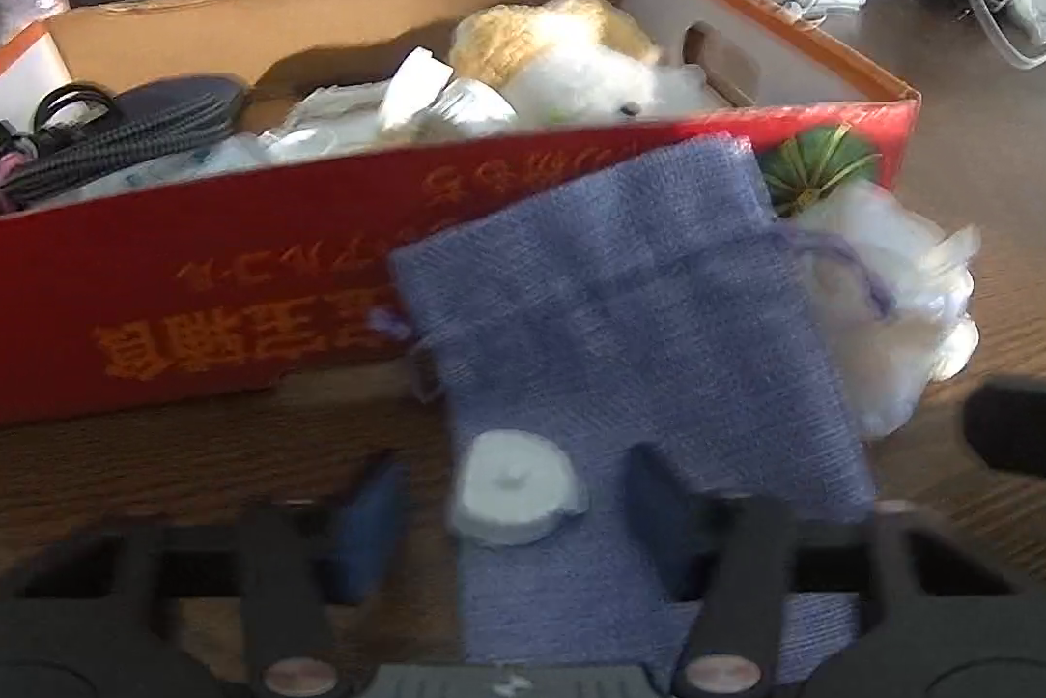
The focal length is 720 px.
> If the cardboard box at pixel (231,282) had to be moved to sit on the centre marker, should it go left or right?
right
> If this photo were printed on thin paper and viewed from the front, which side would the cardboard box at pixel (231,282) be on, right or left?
left
